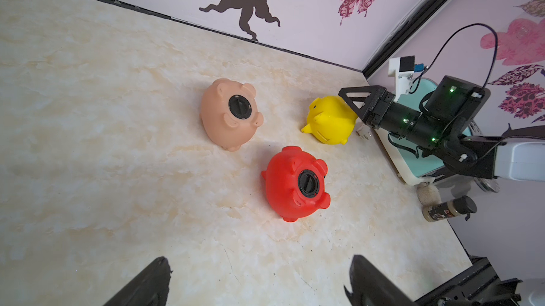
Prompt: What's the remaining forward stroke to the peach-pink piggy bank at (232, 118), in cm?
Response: Around 25.7cm

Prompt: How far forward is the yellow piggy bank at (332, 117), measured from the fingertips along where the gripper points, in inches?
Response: Around 14.7in

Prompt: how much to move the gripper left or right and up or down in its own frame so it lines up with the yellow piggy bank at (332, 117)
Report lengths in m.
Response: Right 0.168m, down 0.047m

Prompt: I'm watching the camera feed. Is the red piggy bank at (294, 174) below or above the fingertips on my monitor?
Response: Above

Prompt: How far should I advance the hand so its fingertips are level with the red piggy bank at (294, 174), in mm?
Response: Around 209mm

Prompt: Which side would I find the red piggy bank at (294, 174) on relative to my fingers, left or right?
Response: Right

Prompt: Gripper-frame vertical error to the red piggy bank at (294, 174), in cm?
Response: Down 8.4cm

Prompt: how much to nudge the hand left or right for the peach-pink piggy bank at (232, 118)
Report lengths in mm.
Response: Left 41mm

